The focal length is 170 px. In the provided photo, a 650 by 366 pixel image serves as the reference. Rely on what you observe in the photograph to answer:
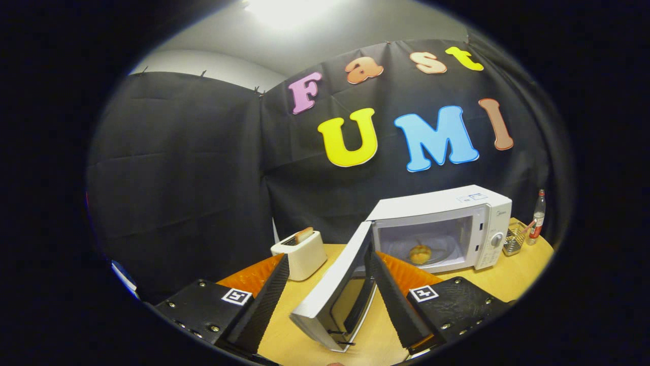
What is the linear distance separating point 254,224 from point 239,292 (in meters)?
0.85

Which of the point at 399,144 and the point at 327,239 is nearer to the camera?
the point at 399,144

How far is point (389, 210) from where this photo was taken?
0.41 meters

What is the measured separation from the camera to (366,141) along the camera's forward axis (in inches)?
28.42

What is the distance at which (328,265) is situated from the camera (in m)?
0.57

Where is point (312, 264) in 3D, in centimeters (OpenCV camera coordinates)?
(-5.9, 29.7, 52.7)

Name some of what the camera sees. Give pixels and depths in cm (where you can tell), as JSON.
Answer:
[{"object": "round bread roll", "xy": [420, 254], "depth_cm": 38.8}, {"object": "white toaster", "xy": [300, 254], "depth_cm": 48.2}, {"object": "wire basket", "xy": [514, 239]}, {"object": "bottle", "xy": [537, 216]}, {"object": "white microwave", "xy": [457, 223]}, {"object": "orange mat", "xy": [406, 272], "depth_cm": 10.1}]

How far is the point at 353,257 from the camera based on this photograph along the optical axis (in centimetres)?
22.8

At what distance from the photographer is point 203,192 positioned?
24.23 inches

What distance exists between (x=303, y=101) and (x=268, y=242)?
97.5cm

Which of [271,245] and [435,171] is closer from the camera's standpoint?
[435,171]

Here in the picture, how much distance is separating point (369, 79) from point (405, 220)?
815mm

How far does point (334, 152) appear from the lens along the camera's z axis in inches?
31.30

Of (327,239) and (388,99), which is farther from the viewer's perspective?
(327,239)

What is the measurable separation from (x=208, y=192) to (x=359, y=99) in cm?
90.1

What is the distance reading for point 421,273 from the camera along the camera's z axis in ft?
0.31

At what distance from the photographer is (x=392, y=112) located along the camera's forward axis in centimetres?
64.6

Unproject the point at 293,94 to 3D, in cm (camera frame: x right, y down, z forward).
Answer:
(-23.4, -70.3, 89.3)
